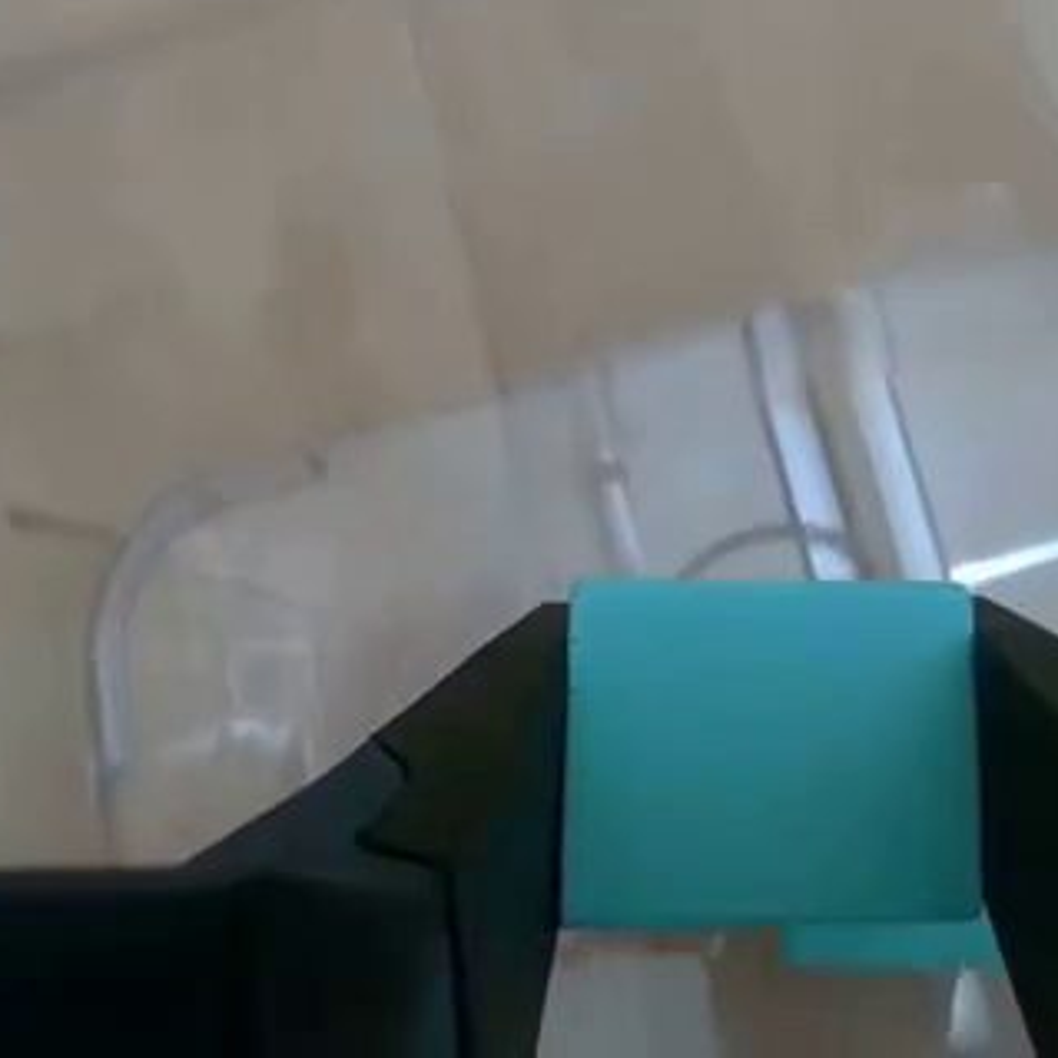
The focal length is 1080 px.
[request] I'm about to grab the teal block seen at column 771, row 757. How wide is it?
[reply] 3.5 cm.
